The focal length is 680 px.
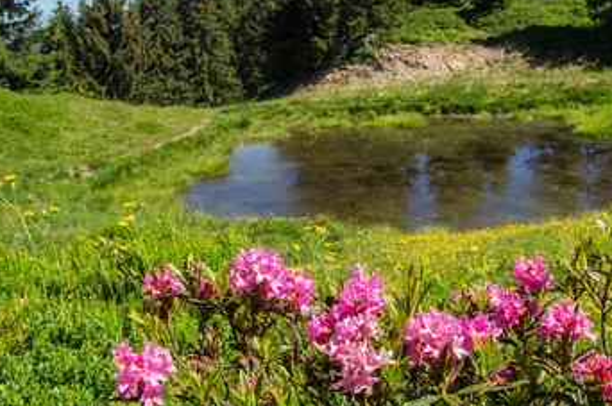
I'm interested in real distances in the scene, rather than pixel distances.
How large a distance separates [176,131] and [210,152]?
13.8ft

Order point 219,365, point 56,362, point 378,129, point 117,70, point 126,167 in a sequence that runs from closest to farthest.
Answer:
point 219,365
point 56,362
point 126,167
point 378,129
point 117,70

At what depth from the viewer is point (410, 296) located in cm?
174

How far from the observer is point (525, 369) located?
5.57 feet

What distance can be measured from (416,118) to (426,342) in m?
26.0

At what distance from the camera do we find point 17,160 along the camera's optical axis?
21715mm

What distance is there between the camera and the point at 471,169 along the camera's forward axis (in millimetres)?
19061

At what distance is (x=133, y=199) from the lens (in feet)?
52.8

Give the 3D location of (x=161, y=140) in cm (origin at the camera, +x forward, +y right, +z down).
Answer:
(2479, -508, -222)

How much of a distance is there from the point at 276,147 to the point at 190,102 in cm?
4670

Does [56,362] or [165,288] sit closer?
[165,288]

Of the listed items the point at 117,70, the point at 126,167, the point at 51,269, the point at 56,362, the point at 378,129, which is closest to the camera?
the point at 56,362

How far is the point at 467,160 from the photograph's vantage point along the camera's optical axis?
20218 millimetres

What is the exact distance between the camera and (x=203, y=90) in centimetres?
7056

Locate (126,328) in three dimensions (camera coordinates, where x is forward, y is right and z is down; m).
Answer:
(5.19, -1.34, 0.94)

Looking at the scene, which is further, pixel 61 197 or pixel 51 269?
pixel 61 197

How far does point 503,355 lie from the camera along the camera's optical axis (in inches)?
70.9

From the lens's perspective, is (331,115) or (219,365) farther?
(331,115)

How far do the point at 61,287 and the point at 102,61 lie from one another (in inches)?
2104

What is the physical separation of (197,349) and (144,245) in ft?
14.8

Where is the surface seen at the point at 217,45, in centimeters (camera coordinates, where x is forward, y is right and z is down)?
(7161, -899, -1621)

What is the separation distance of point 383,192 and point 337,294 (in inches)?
606

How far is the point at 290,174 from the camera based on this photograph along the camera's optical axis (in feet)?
65.5
